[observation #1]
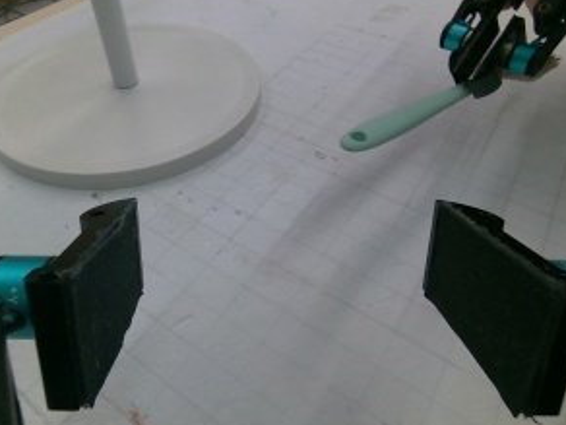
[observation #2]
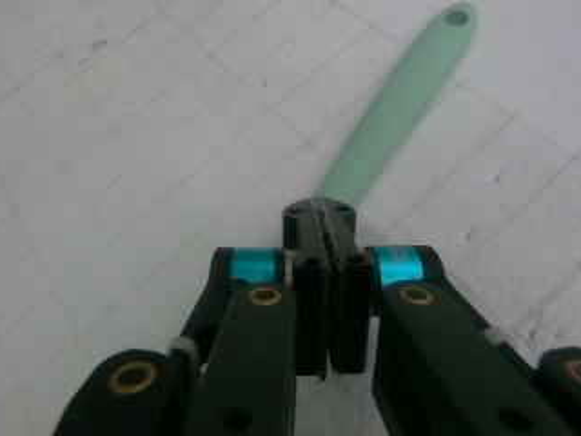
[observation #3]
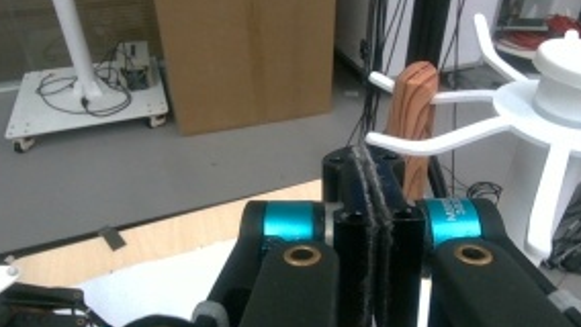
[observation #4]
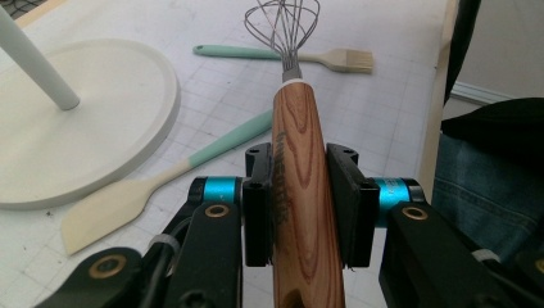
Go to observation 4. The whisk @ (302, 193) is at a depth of 78 millimeters.
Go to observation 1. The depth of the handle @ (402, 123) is 202 millimeters.
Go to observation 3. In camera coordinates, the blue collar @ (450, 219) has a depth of 83 millimeters.
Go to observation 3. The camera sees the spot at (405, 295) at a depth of 83 millimeters.
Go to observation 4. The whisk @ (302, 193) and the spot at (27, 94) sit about 330 millimeters from each other.
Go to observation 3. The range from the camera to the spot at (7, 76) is 2386 millimeters.
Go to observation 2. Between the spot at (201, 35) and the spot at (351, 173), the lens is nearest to the spot at (351, 173).
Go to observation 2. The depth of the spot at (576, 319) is 97 millimeters.
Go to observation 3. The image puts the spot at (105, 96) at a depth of 2144 millimeters.
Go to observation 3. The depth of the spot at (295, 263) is 67 millimeters.
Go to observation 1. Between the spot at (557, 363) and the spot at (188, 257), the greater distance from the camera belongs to the spot at (188, 257).
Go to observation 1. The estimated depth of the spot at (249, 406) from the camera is 173 millimeters.
